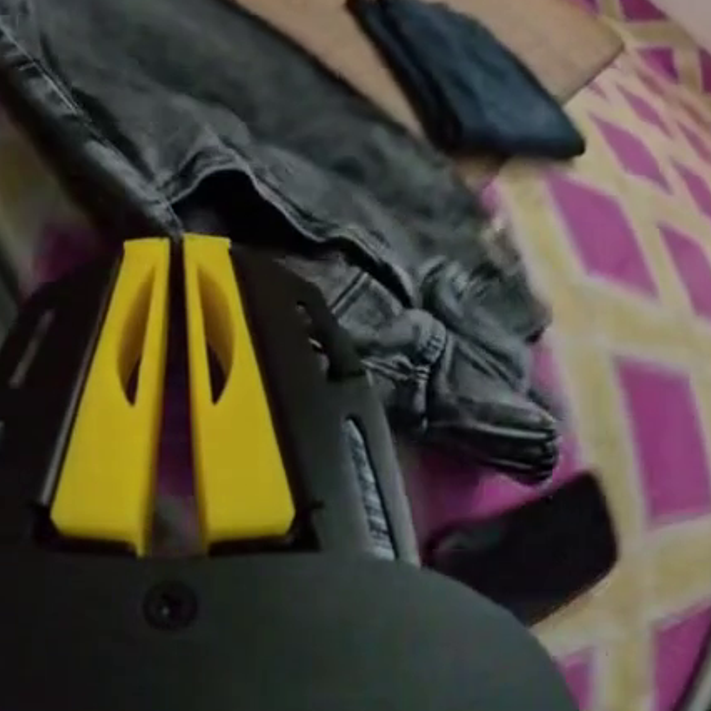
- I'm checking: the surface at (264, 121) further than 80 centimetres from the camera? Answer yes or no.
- no
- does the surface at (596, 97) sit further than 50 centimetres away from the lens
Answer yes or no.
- yes
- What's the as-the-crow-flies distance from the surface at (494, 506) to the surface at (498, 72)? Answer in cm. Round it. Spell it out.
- sixty-three centimetres
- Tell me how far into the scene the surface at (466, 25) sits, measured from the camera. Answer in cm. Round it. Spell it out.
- seventy centimetres
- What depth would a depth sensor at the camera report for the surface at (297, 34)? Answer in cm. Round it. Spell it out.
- fifty-six centimetres
